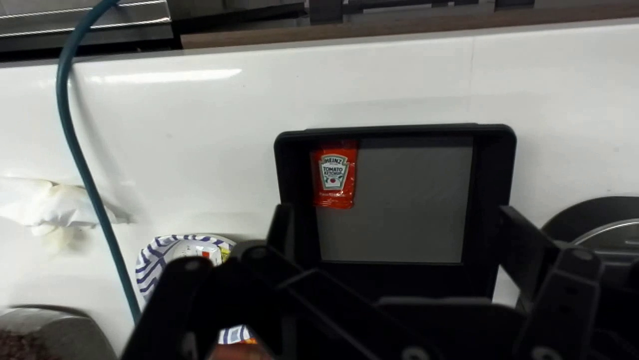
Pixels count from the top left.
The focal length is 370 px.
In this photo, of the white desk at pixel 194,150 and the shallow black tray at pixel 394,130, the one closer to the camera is the shallow black tray.
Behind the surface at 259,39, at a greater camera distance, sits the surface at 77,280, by 12.2 cm.
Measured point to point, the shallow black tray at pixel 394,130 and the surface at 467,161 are 8.9 cm apart.
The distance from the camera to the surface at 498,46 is 27.0 cm.
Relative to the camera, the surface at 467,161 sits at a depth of 31.0 cm.
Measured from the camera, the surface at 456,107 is 29.3 cm away.
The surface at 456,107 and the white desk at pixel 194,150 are 23.4 cm apart.
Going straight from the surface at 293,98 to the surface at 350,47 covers 6.2 cm.
